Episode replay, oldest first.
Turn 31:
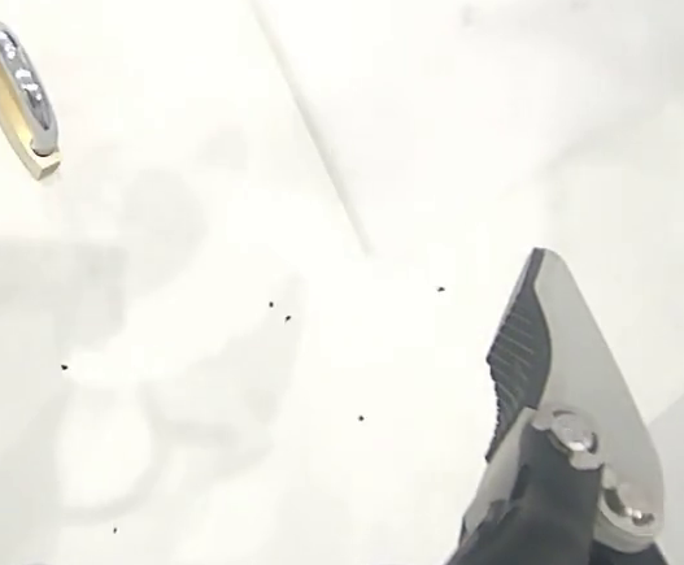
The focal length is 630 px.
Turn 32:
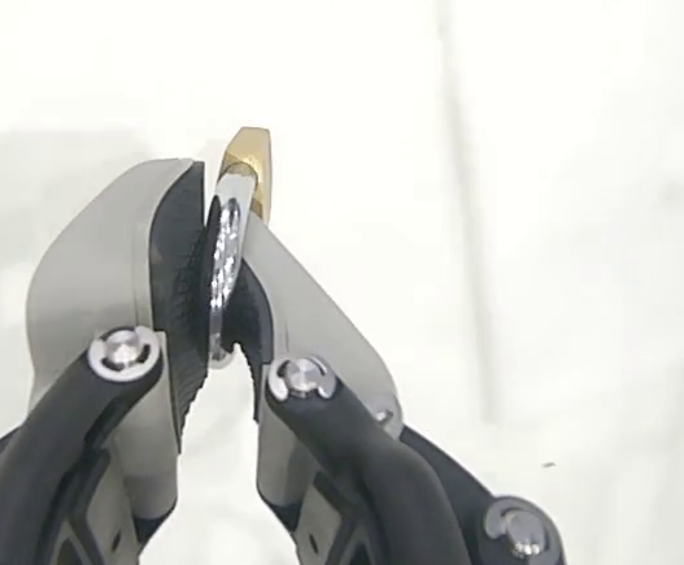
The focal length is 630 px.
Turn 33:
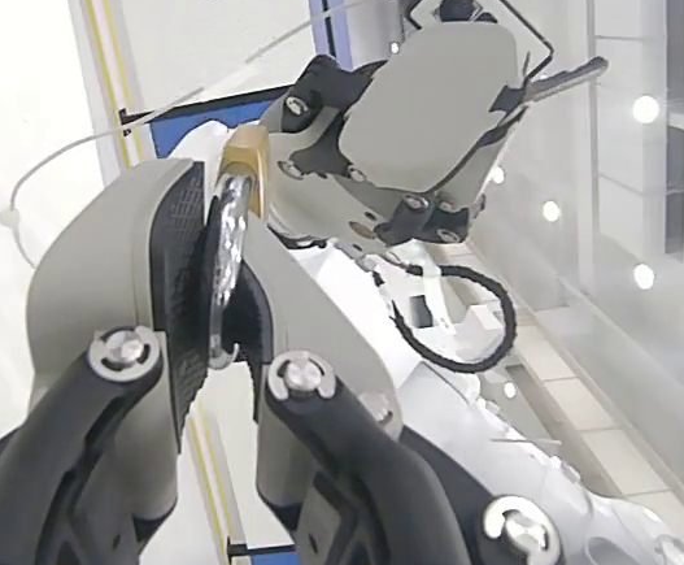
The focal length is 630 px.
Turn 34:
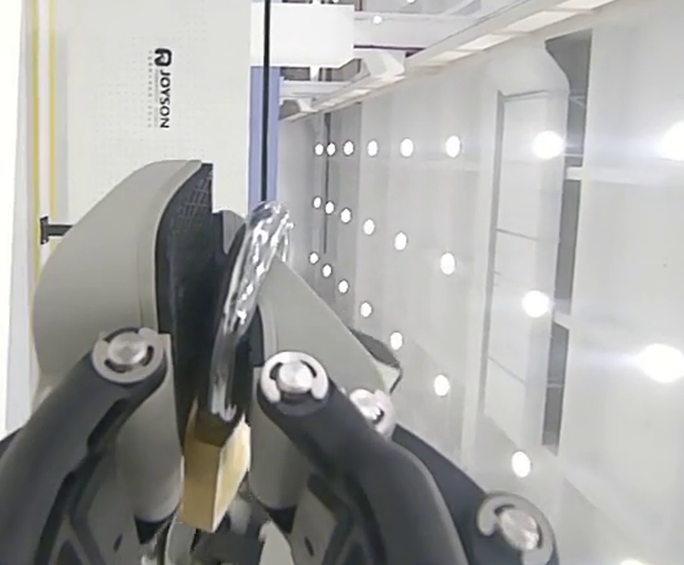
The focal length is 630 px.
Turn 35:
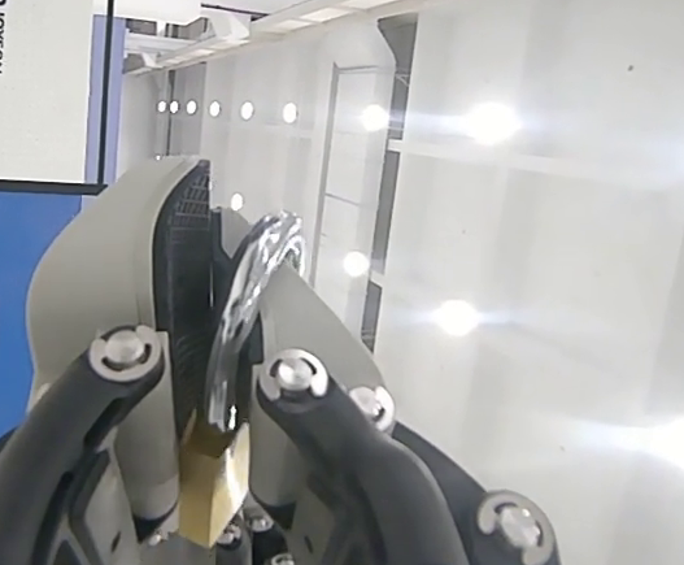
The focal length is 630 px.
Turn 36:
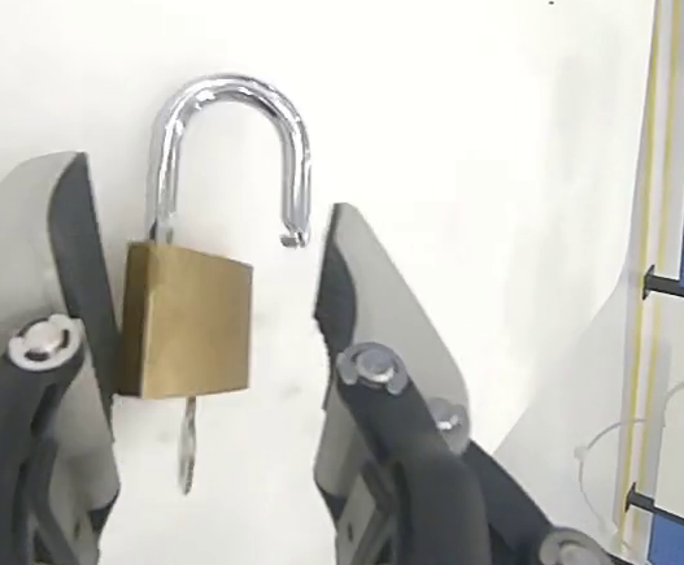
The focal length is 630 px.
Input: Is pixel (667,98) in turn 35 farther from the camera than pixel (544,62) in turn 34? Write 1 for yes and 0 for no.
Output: 0
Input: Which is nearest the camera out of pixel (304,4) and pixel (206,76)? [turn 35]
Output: Pixel (304,4)
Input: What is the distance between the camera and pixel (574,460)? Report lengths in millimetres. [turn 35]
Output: 6183 mm
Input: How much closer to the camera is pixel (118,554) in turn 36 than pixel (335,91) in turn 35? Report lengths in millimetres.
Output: 8033 mm
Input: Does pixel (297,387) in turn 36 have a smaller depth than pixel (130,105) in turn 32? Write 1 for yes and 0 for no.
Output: 0
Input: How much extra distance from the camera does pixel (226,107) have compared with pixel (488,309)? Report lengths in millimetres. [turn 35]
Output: 2883 mm
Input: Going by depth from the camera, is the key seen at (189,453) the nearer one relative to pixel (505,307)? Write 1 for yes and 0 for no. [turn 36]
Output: 1
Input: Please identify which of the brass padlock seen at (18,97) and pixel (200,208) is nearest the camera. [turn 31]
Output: The brass padlock seen at (18,97)
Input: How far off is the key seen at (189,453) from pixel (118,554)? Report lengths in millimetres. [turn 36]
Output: 34 mm
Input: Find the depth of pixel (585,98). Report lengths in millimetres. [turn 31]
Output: 321 mm
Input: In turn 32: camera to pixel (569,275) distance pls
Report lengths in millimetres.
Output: 263 mm
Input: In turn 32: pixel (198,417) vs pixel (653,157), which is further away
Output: Pixel (653,157)
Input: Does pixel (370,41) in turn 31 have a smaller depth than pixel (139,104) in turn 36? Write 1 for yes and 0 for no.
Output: 0
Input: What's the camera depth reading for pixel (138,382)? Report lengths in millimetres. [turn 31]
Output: 224 mm
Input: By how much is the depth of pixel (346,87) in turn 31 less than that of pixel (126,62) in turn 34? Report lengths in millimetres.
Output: 2515 mm
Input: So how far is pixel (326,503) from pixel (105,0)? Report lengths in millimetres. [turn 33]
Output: 3232 mm
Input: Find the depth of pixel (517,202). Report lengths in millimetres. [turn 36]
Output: 337 mm
